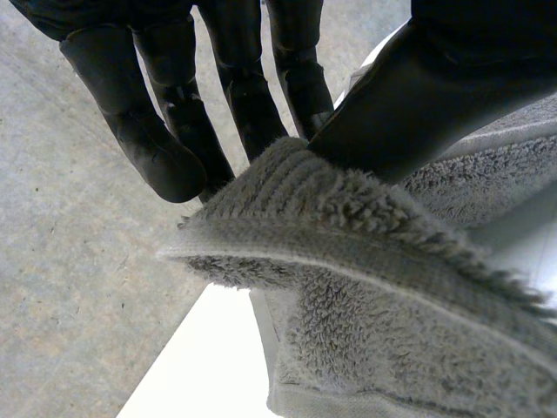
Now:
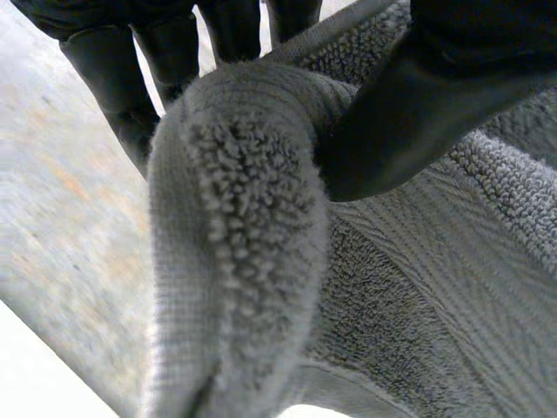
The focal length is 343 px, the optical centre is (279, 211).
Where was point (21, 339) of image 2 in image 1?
out of view
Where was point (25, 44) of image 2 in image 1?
out of view
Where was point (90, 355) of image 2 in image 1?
out of view
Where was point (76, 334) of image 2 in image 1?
out of view
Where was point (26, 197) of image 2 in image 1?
out of view
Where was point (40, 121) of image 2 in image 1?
out of view
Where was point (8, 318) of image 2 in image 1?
out of view
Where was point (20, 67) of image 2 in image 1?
out of view
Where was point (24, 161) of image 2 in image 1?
out of view
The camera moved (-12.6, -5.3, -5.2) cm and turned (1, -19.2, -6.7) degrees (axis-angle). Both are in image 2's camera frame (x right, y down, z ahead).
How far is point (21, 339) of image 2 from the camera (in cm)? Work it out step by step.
In image 1: out of view, so can't triangulate
Estimated depth: about 59.7 cm
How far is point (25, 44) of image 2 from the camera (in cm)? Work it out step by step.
In image 1: out of view, so can't triangulate
Estimated depth: about 65.5 cm
